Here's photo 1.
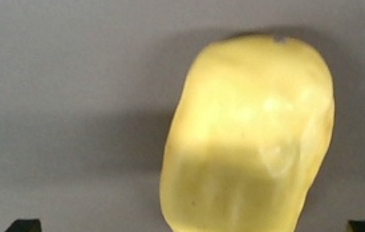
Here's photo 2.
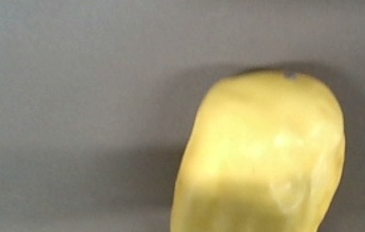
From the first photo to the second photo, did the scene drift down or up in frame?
Down

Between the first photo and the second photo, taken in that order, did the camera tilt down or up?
Up

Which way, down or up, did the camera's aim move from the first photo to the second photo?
Up

